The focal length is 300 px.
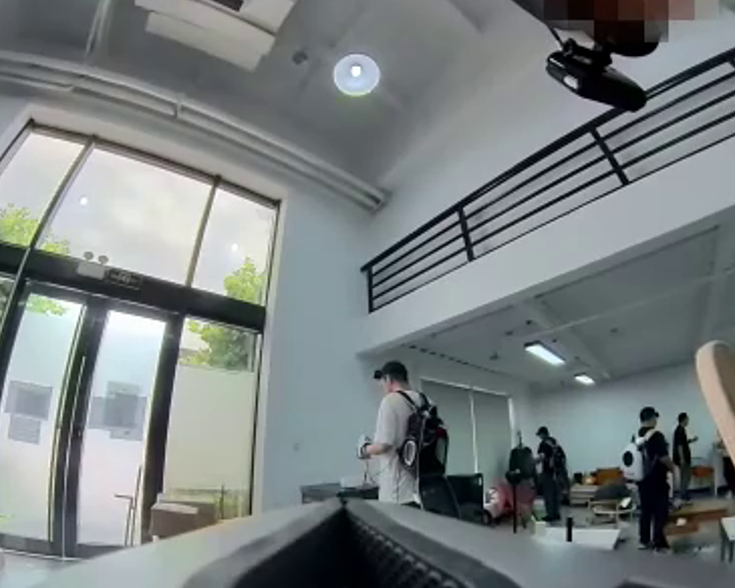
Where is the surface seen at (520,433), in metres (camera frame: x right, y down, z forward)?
(3.374, 2.889, 5.773)

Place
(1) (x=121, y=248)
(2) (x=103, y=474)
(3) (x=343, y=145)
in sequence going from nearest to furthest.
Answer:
(2) (x=103, y=474), (1) (x=121, y=248), (3) (x=343, y=145)

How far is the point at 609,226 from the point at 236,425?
3694 mm

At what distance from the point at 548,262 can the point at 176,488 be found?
147.92 inches

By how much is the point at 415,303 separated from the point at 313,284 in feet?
4.311

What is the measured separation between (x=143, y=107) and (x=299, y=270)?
9.168 feet

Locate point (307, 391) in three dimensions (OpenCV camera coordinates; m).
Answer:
(-0.653, 1.057, 3.121)

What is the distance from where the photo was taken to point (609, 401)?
498.8 cm

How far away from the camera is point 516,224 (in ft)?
9.238

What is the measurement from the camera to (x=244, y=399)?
2.896 m

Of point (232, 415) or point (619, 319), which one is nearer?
point (232, 415)

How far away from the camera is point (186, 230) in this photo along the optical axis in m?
3.253

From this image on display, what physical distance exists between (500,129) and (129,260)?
4.281 metres

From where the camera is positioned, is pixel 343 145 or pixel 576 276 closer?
pixel 576 276

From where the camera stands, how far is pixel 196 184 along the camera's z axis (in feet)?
11.802

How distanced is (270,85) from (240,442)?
15.403 feet

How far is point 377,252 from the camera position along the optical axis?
4.436m

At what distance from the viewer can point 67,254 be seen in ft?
7.414

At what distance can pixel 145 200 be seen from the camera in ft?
10.039

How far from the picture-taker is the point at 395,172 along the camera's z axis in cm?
444.9

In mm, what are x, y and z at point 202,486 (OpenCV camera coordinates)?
(-1560, 1790, 2240)

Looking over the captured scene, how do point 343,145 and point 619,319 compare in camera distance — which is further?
point 343,145

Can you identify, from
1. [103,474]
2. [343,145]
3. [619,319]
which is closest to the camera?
[103,474]
